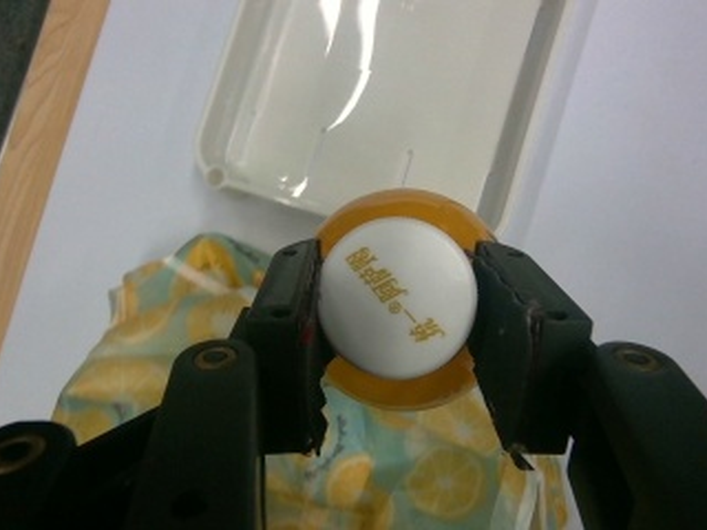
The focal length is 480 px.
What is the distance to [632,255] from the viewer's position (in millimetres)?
300

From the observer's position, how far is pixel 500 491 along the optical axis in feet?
0.867

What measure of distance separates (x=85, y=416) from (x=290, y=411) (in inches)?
9.03

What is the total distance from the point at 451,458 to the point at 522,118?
22.3 centimetres

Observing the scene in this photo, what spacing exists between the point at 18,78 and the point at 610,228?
1.357 m

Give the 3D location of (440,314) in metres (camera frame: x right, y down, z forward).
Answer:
(0.017, 0.009, 0.091)

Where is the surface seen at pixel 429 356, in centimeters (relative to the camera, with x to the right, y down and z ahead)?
(1.5, 1.7, 9.2)

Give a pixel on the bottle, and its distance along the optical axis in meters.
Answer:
[394,299], 0.092 meters

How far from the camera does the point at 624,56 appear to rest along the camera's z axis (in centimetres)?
30.6

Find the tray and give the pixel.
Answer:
(250, 182)

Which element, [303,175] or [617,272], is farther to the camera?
[303,175]

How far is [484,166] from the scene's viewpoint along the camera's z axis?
0.317 m

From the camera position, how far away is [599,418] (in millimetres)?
64

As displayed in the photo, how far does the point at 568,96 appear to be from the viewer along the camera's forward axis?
1.019ft

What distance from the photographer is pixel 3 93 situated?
1157 millimetres

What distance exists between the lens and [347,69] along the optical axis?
1.105 feet

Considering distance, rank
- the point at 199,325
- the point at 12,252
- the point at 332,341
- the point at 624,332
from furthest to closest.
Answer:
the point at 12,252, the point at 624,332, the point at 199,325, the point at 332,341

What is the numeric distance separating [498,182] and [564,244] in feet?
0.190

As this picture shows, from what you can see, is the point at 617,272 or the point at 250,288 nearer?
the point at 250,288

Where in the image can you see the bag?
(184, 341)
